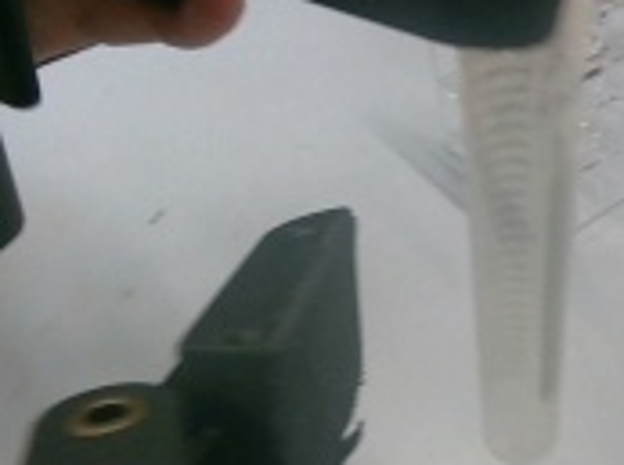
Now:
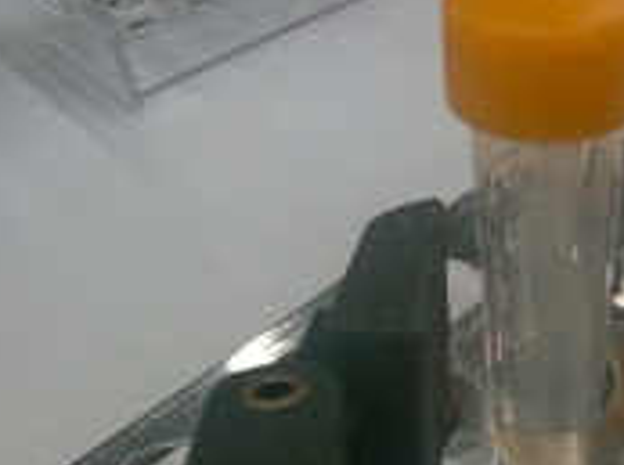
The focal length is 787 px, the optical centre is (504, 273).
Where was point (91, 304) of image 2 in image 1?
out of view
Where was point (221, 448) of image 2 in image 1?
on the gripper
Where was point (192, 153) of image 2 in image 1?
out of view
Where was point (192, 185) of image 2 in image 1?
out of view
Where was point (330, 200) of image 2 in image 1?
out of view
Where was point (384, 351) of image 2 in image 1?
on the gripper
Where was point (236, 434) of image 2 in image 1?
on the gripper
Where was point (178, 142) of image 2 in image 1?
out of view
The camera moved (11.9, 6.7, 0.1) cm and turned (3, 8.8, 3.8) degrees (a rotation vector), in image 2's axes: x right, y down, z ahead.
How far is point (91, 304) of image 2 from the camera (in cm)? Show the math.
Match in image 1: out of view, so can't triangulate
Estimated depth ≈ 22.2 cm
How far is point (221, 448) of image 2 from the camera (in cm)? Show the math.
Match in image 1: it moves with the camera, so can't triangulate
Estimated depth ≈ 6.4 cm
